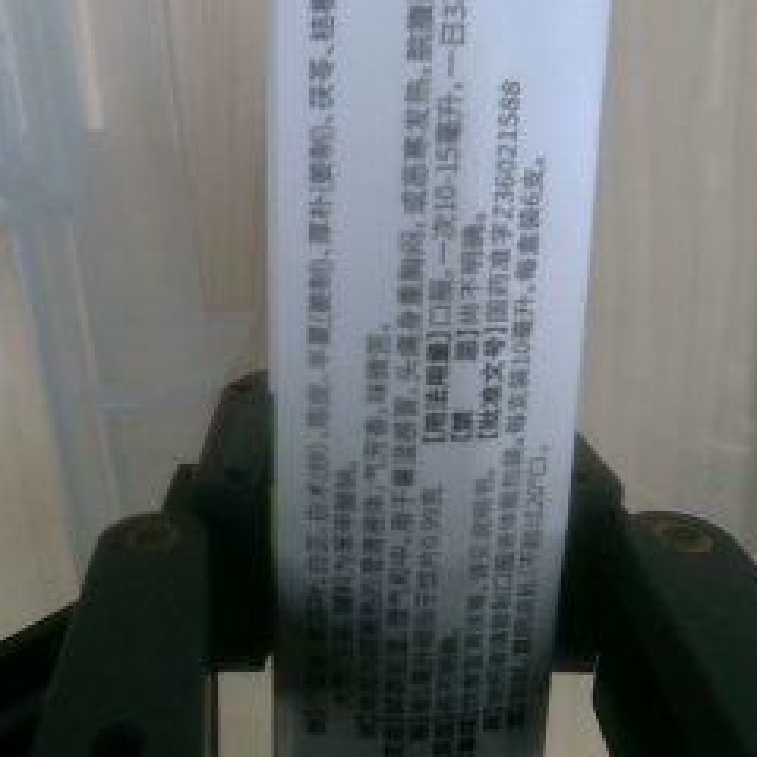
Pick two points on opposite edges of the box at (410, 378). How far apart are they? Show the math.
Actual size ≈ 3.1 cm
Endpoints: (269, 378), (578, 378)
Size in pixels = 578 - 269 = 309 px
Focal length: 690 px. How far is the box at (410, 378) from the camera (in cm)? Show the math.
Depth = focal length · actual size / size in pixels = 690 · 3.1 / 309 = 6.9 cm
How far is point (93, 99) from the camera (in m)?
0.184
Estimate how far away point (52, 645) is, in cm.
6.9
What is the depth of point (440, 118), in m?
0.061
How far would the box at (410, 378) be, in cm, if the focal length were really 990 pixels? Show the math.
Depth = focal length · actual size / size in pixels = 990 · 3.1 / 309 = 9.9 cm
